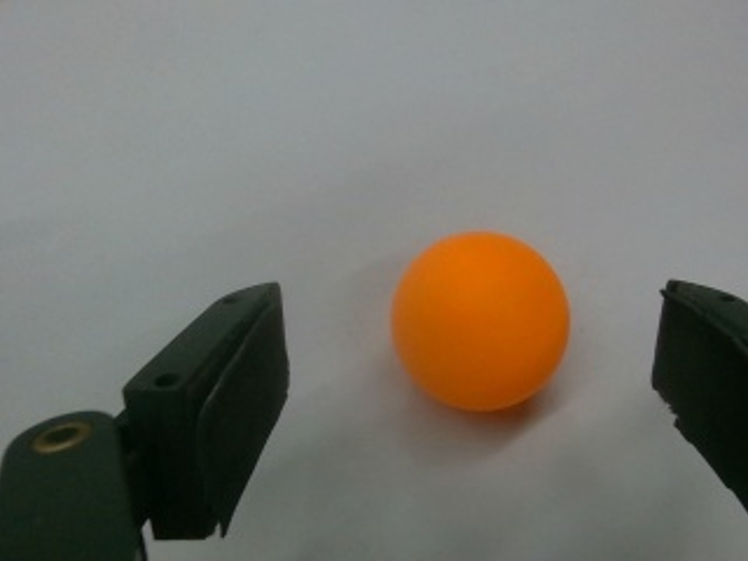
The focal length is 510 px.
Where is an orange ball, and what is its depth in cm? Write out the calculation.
Pixel: (482, 321)
Edge pixels: (480, 232), (480, 412)
Size in the image = 412 - 232 = 180 px
Real size ≈ 3.8 cm
Depth = focal length · real size / size in the image = 510 · 3.8 / 180 = 10.8 cm
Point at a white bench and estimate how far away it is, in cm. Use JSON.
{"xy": [417, 129], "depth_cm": 17.3}
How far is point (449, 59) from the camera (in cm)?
19.5
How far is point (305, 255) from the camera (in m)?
0.14
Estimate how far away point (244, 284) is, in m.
0.14
